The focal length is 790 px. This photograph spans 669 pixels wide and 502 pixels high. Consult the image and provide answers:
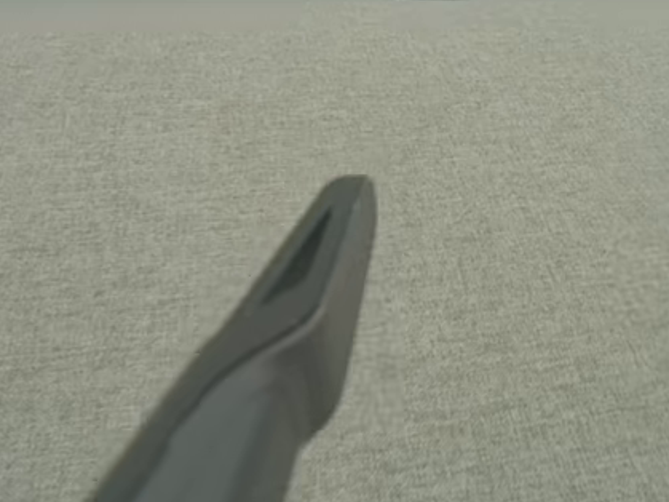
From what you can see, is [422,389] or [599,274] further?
[599,274]

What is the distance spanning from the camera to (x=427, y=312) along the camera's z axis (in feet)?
0.74

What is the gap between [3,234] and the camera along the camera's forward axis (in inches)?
10.14

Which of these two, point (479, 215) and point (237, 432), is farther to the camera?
point (479, 215)

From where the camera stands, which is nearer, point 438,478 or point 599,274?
point 438,478

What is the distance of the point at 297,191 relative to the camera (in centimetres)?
26.8

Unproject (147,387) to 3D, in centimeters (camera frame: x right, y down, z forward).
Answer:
(-4.5, 3.3, 21.3)

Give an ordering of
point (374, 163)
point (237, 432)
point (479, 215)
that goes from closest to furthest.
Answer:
point (237, 432) → point (479, 215) → point (374, 163)

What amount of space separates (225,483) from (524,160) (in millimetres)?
226

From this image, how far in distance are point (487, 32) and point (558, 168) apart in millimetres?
126

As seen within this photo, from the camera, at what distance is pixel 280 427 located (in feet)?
0.26

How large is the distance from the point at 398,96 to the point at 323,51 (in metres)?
0.06

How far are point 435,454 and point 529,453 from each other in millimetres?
23

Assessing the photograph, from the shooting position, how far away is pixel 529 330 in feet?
0.72

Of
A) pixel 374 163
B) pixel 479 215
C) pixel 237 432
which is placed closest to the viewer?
pixel 237 432

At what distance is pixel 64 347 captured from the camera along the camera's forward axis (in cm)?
22.4

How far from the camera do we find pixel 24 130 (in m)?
0.30

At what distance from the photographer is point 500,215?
0.836 feet

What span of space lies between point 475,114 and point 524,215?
64 mm

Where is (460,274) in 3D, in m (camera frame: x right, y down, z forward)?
(0.038, 0.007, 0.236)

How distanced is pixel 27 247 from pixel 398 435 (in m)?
0.13

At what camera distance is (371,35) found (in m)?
0.37

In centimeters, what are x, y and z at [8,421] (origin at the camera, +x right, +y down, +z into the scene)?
(-7.5, 3.9, 20.9)
